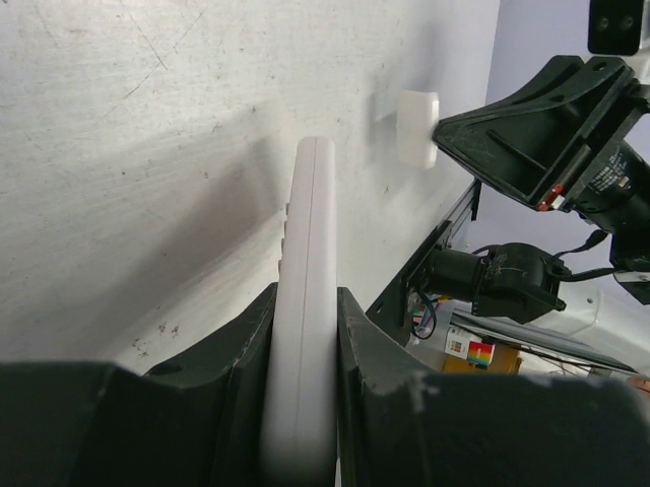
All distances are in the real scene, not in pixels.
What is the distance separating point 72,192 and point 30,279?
28mm

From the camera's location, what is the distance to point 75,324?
0.127 meters

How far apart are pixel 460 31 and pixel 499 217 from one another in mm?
411

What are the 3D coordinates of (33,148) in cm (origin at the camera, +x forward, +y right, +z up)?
(10.6, -7.8, 2.7)

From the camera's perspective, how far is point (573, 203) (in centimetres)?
29.8

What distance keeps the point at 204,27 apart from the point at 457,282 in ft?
1.365

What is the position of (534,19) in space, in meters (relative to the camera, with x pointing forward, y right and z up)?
(0.595, 0.319, 0.344)

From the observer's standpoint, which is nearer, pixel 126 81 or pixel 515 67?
pixel 126 81

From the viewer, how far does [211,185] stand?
166 millimetres

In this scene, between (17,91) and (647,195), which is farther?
(647,195)

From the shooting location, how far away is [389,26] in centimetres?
28.0

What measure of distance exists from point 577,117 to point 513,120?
0.132 feet

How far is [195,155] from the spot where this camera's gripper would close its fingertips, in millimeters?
70

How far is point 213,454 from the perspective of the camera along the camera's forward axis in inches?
2.50

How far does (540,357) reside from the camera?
78.2 cm

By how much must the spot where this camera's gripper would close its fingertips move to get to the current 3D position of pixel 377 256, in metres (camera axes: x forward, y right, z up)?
(0.210, 0.054, 0.010)

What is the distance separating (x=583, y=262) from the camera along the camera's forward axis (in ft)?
2.274

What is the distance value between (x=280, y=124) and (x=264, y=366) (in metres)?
0.133

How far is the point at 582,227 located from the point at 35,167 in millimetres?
792

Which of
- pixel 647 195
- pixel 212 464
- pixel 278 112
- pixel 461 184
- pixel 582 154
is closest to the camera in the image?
pixel 212 464

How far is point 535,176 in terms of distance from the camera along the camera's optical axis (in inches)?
10.35

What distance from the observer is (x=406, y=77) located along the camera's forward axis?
33.0cm

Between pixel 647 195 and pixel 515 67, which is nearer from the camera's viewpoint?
pixel 647 195

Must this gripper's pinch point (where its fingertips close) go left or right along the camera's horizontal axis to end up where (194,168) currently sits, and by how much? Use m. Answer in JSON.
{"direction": "left", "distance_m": 0.045}

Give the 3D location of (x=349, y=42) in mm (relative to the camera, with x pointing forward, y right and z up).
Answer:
(238, 16, 123)

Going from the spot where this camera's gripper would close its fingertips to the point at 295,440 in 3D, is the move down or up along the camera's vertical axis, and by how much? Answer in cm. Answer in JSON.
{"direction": "down", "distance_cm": 2.2}

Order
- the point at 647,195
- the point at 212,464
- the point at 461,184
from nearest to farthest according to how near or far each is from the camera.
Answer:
the point at 212,464 → the point at 647,195 → the point at 461,184
